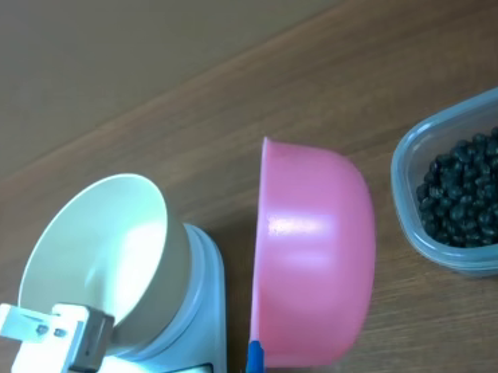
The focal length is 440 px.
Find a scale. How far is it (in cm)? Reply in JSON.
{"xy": [179, 369], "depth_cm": 37.1}
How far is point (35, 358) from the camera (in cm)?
27.8
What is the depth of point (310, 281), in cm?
10.2
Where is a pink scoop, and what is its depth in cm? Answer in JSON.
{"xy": [313, 282], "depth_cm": 10.2}
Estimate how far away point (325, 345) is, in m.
0.106
